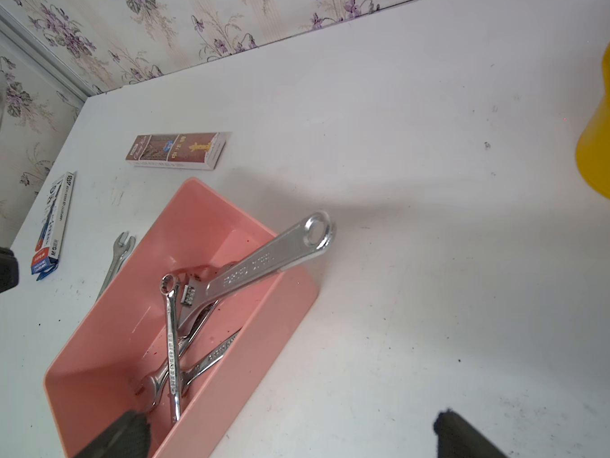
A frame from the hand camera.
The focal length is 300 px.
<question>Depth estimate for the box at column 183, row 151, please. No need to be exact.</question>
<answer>around 0.45 m</answer>
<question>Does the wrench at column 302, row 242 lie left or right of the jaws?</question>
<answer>right</answer>
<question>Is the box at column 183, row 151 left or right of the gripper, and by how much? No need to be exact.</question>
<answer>0.15 m to the left</answer>
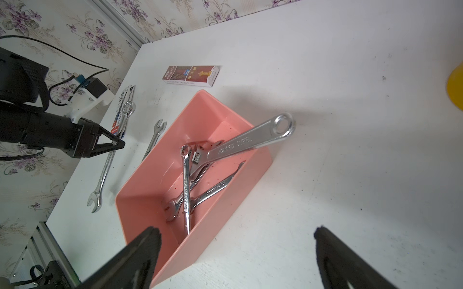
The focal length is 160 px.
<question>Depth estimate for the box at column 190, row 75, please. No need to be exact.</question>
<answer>around 0.43 m</answer>
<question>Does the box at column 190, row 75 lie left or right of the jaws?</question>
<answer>left</answer>
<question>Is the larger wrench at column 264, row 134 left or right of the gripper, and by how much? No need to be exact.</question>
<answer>0.03 m to the right</answer>
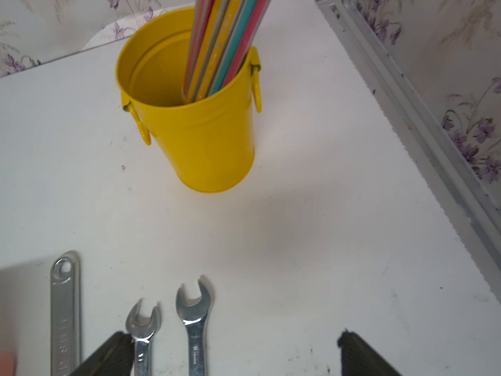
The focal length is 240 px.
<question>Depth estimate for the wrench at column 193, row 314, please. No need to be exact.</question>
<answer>around 0.21 m</answer>
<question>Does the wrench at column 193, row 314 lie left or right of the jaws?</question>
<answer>left</answer>
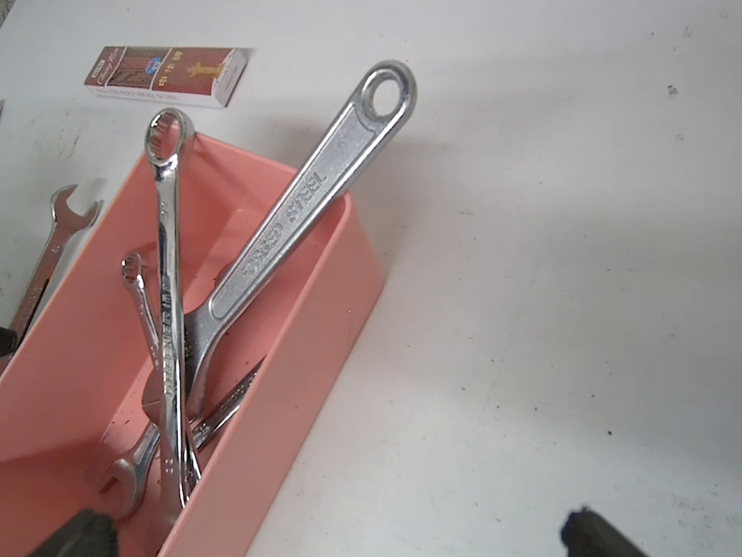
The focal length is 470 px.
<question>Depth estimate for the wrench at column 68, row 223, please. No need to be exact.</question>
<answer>around 0.44 m</answer>
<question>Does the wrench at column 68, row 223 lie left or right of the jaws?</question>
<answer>left</answer>
